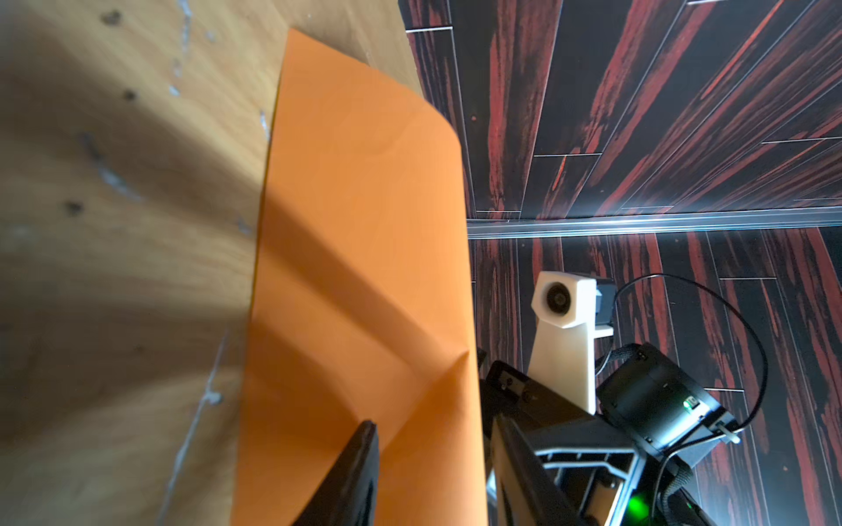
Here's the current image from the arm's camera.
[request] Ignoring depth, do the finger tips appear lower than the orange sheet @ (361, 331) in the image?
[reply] Yes.
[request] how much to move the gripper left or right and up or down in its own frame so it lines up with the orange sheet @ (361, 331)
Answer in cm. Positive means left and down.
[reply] [+2.5, -2.2]
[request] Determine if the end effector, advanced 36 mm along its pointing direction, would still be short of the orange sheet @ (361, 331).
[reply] No.
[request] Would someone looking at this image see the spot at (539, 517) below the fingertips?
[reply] Yes.
